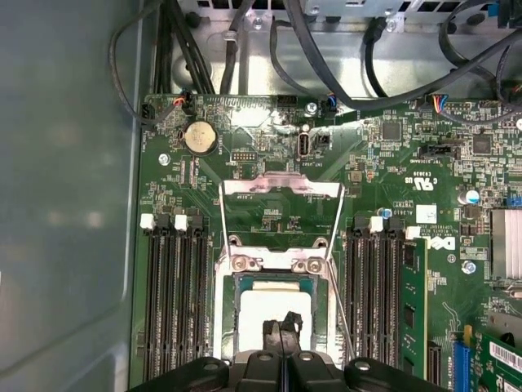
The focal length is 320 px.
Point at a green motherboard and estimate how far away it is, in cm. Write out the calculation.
Position in the image: (370, 207)
Opposite edges: (137, 239), (515, 245)
Apparent span = sqrt((515 - 137)^2 + (245 - 239)^2) = 378 px
Real span ≈ 23.2 cm
Distance = focal length * real span / apparent span = 320 * 23.2 / 378 = 19.6 cm
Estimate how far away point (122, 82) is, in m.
0.188
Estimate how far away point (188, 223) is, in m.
0.198
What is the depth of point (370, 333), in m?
0.199
